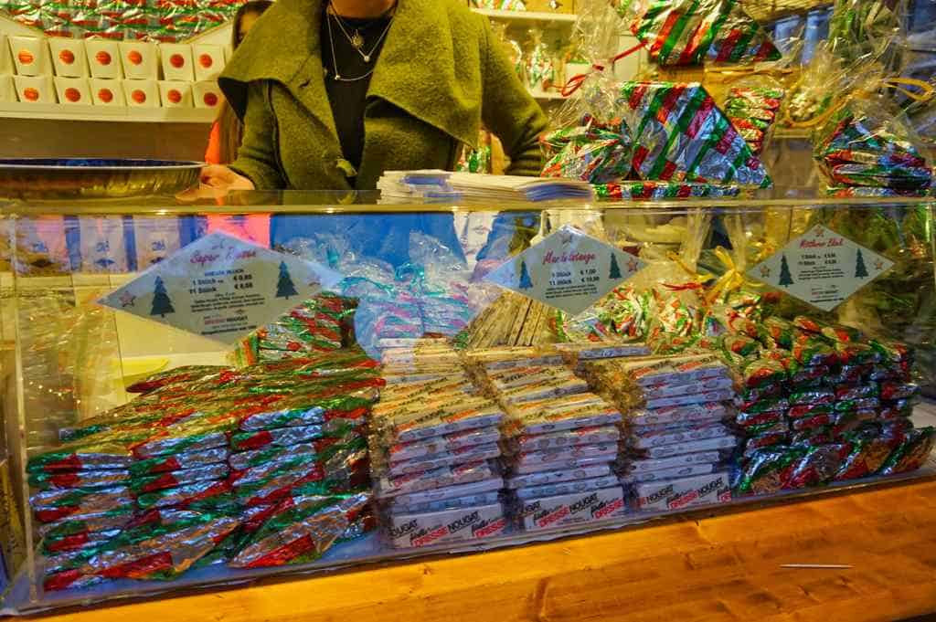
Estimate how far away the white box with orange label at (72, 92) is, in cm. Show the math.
Endpoints: (55, 90), (90, 90)
Physical size ~ 15.3 cm
Size in pixels = 90 - 55 = 35 px
Focal length ~ 650 px
Distance from the camera = focal length * physical size / size in pixels = 650 * 15.3 / 35 = 284.1 cm
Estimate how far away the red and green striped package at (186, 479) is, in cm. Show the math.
Endpoints: (131, 487), (229, 469)
Physical size ~ 11.7 cm
Size in pixels = sqrt((229 - 131)**2 + (487 - 469)**2) = 100 px
Distance from the camera = focal length * physical size / size in pixels = 650 * 11.7 / 100 = 76.0 cm
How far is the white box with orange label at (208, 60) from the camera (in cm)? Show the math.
Endpoints: (208, 44), (208, 80)
Physical size ~ 16.4 cm
Size in pixels = 80 - 44 = 36 px
Distance from the camera = focal length * physical size / size in pixels = 650 * 16.4 / 36 = 296.1 cm
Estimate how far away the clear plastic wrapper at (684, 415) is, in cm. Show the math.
Endpoints: (628, 421), (729, 409)
Physical size ~ 14.5 cm
Size in pixels = sqrt((729 - 628)**2 + (421 - 409)**2) = 102 px
Distance from the camera = focal length * physical size / size in pixels = 650 * 14.5 / 102 = 92.4 cm
